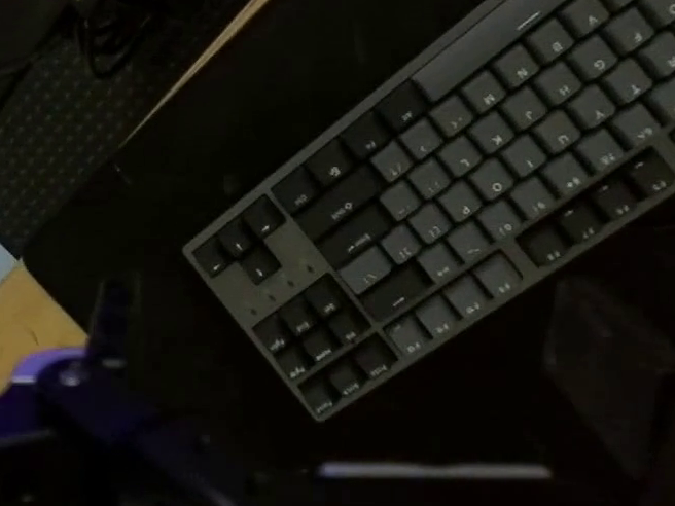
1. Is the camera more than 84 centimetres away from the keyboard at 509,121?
Nope.
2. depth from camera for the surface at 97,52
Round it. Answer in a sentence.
Relative to the camera, the surface at 97,52 sits at a depth of 56 centimetres.
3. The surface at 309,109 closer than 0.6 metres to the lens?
Yep.
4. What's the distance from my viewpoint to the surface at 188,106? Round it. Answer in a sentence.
The surface at 188,106 lies at roughly 44 centimetres from the camera.
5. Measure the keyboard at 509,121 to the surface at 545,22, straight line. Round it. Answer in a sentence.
The direct distance between the keyboard at 509,121 and the surface at 545,22 works out to 5 centimetres.
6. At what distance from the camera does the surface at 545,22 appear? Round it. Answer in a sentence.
The camera is separated from the surface at 545,22 by 40 centimetres.
